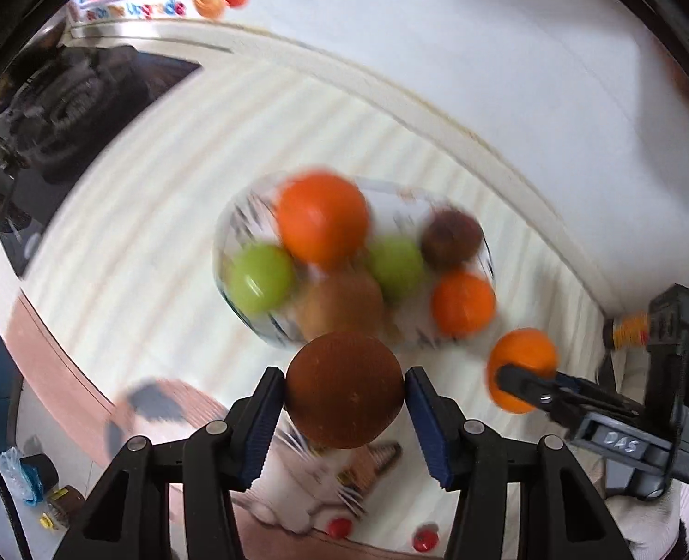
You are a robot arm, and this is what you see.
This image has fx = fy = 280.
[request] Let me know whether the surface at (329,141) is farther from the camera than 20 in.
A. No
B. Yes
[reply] A. No
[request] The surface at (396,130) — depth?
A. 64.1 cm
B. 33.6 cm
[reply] B. 33.6 cm
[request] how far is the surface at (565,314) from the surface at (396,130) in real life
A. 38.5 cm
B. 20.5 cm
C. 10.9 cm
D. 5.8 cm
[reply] A. 38.5 cm
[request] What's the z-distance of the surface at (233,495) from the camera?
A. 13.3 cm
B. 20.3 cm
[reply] B. 20.3 cm
